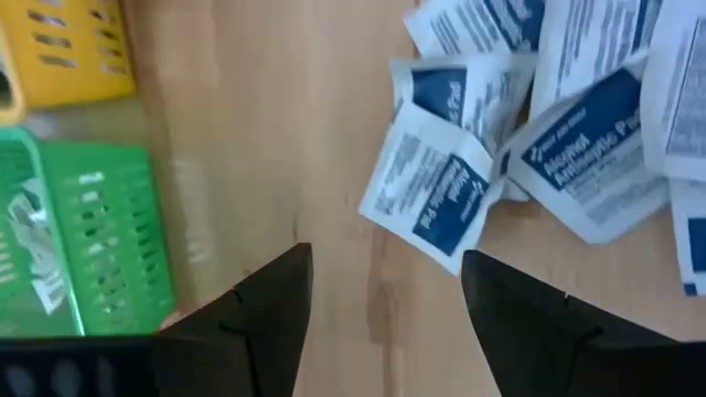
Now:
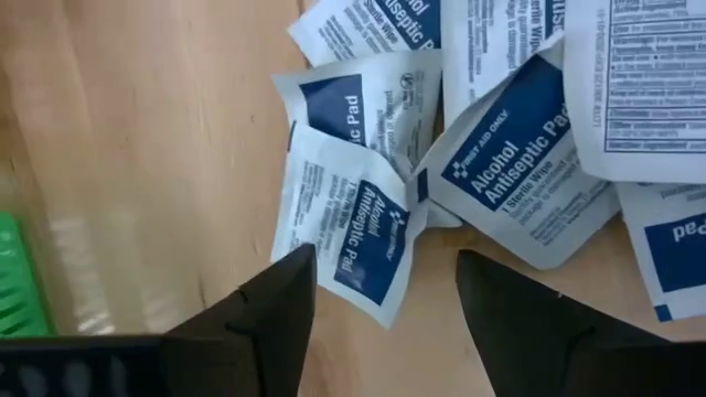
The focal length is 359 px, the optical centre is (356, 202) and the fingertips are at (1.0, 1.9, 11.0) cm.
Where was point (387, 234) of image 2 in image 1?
[465, 201]
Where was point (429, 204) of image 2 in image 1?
[506, 180]
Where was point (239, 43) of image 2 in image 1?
[359, 27]
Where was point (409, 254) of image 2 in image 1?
[482, 218]
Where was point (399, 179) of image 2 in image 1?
[488, 156]
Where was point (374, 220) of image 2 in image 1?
[456, 187]
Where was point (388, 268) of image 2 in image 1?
[460, 228]
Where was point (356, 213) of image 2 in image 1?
[441, 180]
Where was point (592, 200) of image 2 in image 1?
[648, 191]
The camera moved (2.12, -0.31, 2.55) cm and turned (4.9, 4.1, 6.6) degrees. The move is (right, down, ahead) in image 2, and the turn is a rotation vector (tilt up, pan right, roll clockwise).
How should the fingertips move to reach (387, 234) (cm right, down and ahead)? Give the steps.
Match in image 1: (465, 201)
Lens distortion: small
Without the rotation = (465, 201) rotated by (-4.9, -4.1, -6.6) degrees = (439, 221)
Disparity in x = 439 − 387 = 52 px
Pixels from centre = 439 − 356 = 83 px
Depth = (focal length × move right − pixels from centre × move ahead) ÷ disparity = (359 × 2.12 − 83 × 2.55) ÷ 52 = (761.08 − 211.65) ÷ 52 = 549.43 ÷ 52 = 10.6 cm
Right of the camera = (x − centre x) × depth ÷ focal length = (387 − 356) × 10.6 ÷ 359 = 0.9 cm
Down from the camera = (y − centre y) × depth ÷ focal length = (234 − 202) × 10.6 ÷ 359 = 0.9 cm
Offset = (right, down, depth) − fingertips = (0.9, 0.9, 10.6) − (1.0, 1.9, 11.0) = (-0.1, -1.0, -0.4) cm
If I closed now, would that point be between the fingertips? maybe
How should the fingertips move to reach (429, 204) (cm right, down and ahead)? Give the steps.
Match in image 1: (506, 180)
Lens distortion: small
Without the rotation = (506, 180) rotated by (-4.9, -4.1, -6.6) degrees = (475, 196)
Disparity in x = 475 − 429 = 46 px
Pixels from centre = 475 − 356 = 119 px
Depth = (focal length × move right − pixels from centre × move ahead) ÷ disparity = (359 × 2.12 − 119 × 2.55) ÷ 46 = (761.08 − 303.45) ÷ 46 = 457.63 ÷ 46 = 9.9 cm
Right of the camera = (x − centre x) × depth ÷ focal length = (429 − 356) × 9.9 ÷ 359 = 2.0 cm
Down from the camera = (y − centre y) × depth ÷ focal length = (204 − 202) × 9.9 ÷ 359 = 0.1 cm
Offset = (right, down, depth) − fingertips = (2.0, 0.1, 9.9) − (1.0, 1.9, 11.0) = (1.0, -1.8, -1.1) cm
If I closed now, would that point be between the fingertips? no
